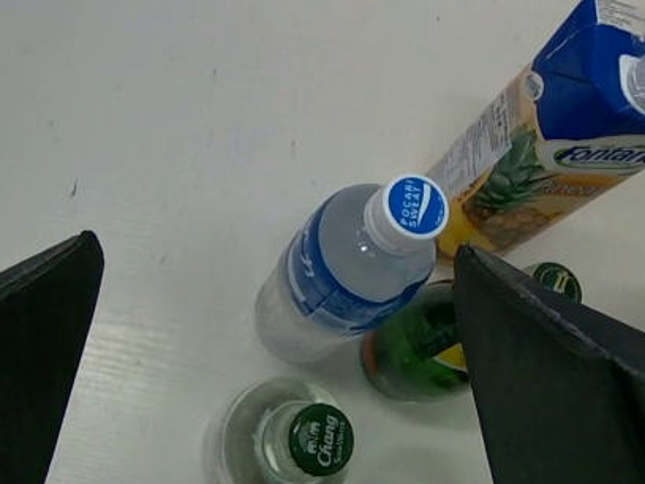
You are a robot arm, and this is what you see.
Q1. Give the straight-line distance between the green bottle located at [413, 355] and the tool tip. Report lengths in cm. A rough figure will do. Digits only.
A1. 23

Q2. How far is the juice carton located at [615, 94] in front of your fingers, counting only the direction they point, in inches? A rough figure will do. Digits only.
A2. 5

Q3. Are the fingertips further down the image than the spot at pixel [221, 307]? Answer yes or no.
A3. no

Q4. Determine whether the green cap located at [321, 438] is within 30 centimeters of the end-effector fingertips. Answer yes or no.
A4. yes

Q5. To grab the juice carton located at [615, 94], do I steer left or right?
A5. right

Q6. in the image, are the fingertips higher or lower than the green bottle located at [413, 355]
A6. higher

